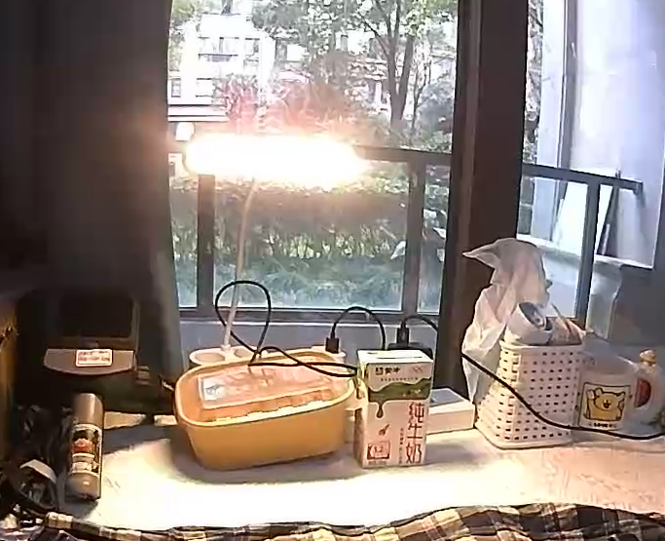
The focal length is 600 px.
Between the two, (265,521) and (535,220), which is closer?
(265,521)

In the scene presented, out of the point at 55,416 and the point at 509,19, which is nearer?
the point at 55,416

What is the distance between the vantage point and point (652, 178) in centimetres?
221.8

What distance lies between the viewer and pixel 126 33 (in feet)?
1.711

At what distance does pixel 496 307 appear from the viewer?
659 mm

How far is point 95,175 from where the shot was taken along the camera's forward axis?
21.60 inches

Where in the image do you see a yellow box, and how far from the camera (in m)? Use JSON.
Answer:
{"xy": [262, 411], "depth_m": 0.525}

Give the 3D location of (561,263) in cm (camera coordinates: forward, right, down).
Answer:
(247.8, 98.7, -5.2)

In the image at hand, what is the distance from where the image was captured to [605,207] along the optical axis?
241.4 centimetres

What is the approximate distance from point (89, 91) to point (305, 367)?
13.39 inches

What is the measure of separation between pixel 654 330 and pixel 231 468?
2.223 metres

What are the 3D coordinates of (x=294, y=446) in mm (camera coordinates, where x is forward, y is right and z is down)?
(532, -35, 160)

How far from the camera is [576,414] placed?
60.8cm

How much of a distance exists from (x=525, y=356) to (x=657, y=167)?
6.688ft

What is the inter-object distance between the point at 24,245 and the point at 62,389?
0.562 feet

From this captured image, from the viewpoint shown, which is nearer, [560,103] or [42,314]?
[42,314]

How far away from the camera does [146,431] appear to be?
593 millimetres

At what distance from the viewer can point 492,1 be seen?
670 mm
